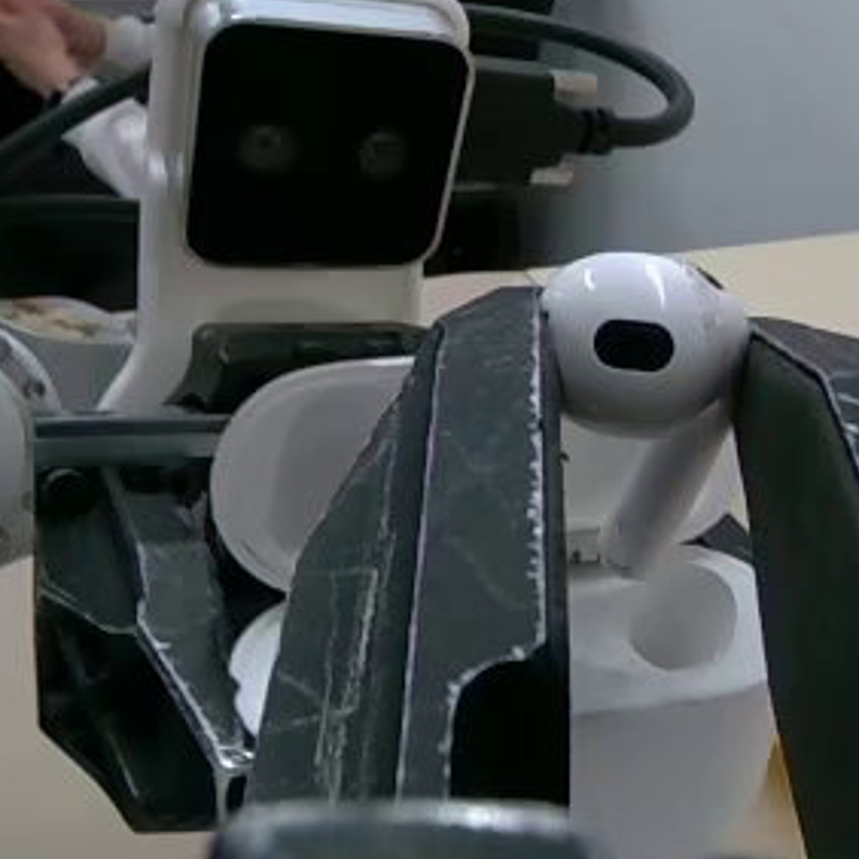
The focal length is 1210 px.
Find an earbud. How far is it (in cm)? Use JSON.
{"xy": [641, 345], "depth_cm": 9.6}
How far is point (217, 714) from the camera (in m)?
0.12
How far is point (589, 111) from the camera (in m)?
0.22
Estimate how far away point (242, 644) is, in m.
0.12
